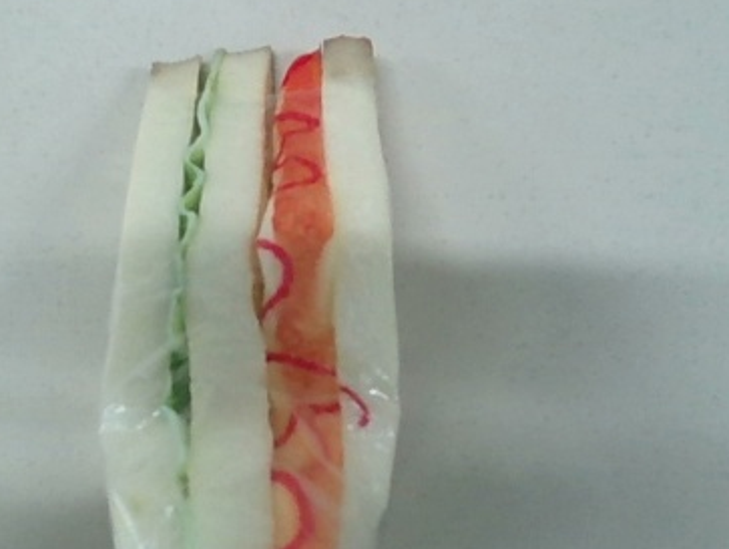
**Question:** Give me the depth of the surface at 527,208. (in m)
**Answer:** 0.194m.

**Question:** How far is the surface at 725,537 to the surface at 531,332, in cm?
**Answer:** 8.2cm.

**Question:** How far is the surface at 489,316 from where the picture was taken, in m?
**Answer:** 0.198m.

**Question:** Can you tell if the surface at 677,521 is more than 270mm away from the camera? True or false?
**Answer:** False.

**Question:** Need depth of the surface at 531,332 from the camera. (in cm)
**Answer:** 20.0cm.

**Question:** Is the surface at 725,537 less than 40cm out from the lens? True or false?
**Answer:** True.

